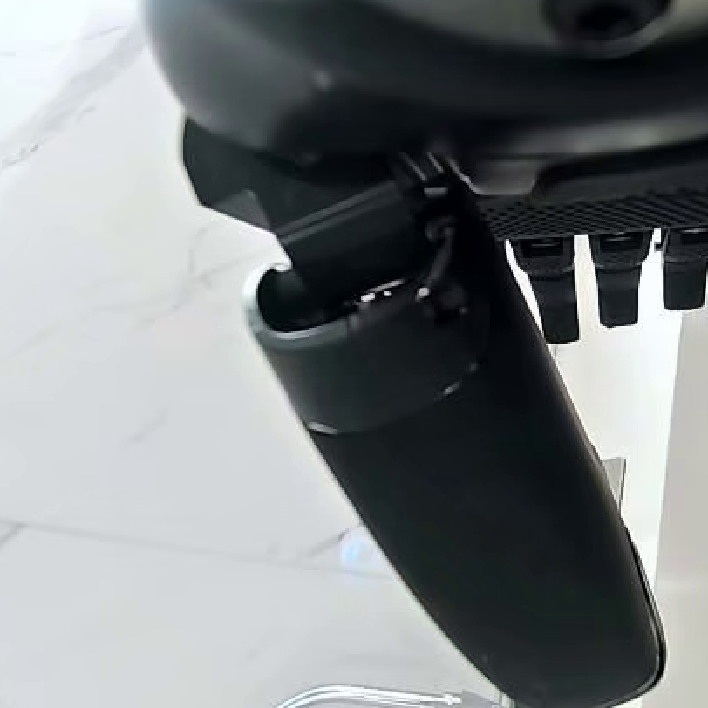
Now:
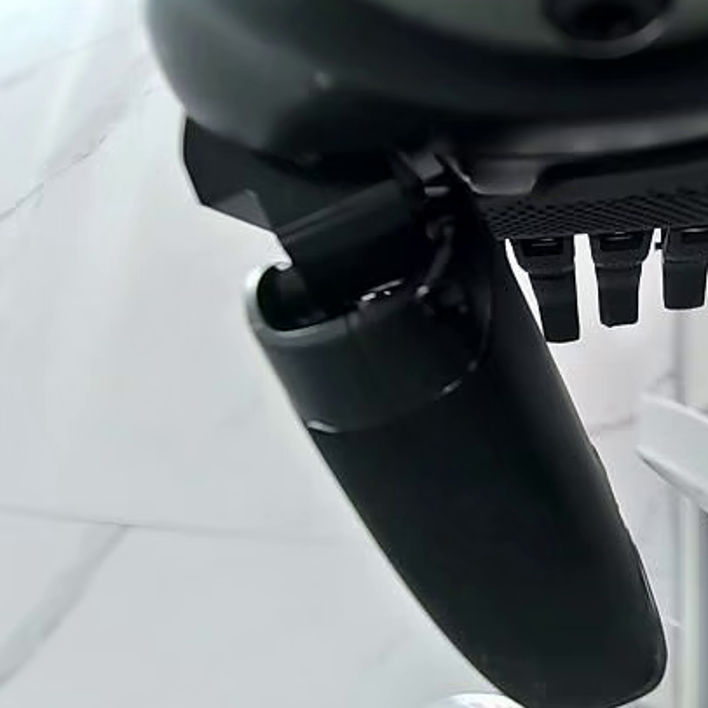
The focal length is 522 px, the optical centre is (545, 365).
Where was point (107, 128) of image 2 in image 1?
[41, 136]
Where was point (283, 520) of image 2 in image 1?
[180, 531]
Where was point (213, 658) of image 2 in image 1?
[100, 650]
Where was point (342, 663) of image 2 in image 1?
[222, 659]
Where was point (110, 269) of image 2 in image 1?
[29, 276]
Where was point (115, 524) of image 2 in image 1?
[12, 521]
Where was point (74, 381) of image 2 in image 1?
out of view
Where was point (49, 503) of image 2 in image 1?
out of view
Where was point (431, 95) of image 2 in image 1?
on the gripper
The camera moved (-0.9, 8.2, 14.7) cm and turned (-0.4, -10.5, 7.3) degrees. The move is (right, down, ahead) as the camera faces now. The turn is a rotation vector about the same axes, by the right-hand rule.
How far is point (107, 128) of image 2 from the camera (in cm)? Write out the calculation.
Match in image 1: (41, 136)
Lens distortion: too large to triangulate
Estimated depth ~ 72.9 cm
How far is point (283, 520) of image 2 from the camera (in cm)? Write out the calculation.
Match in image 1: (180, 531)
Lens distortion: small
With the camera's turn undone = (180, 531) rotated by (0.4, 10.5, -7.3) degrees = (328, 546)
Shift in x = 328 - 283 = 45 px
Pixels from centre = 328 - 545 = -217 px
Depth = (focal length * move right - pixels from centre * move ahead) / shift = (522 * (-0.9) - (-217) * 14.7) / 45 = (-469.8 - (-3189.9)) / 45 = 2720.1 / 45 = 60.4 cm
